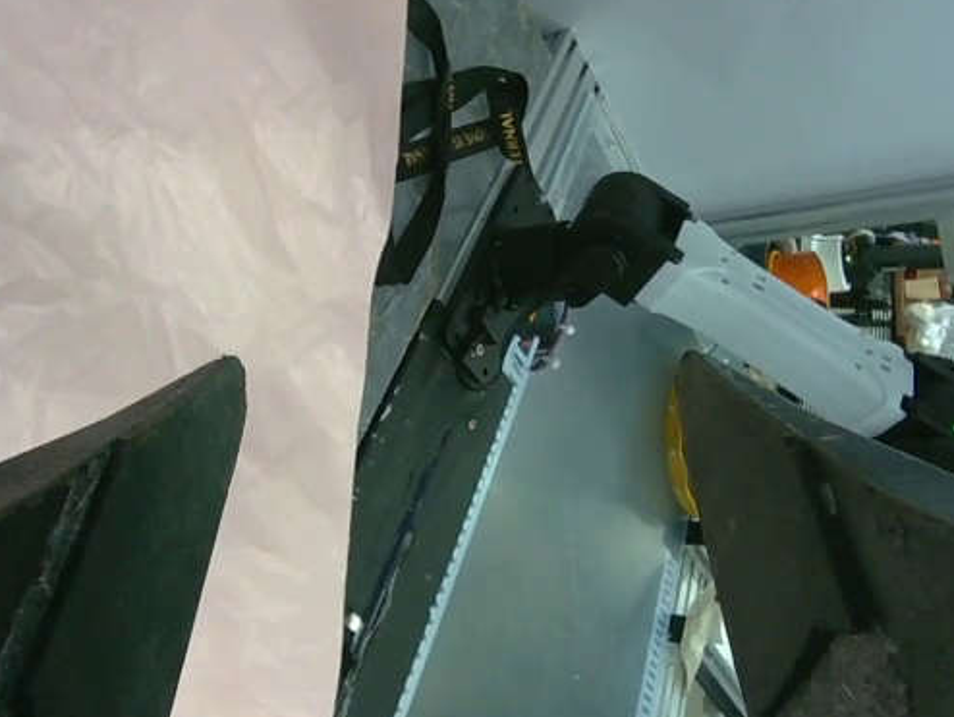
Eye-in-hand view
Can you confirm the paper seen at <122, 24> lies to the right of the end effector?
A) No
B) Yes

A) No

Report the distance the paper seen at <122, 24> lies ahead of the fingertips along the gripper's heading.
A) 0.24 m
B) 0.12 m
C) 0.06 m
D) 0.49 m

A) 0.24 m

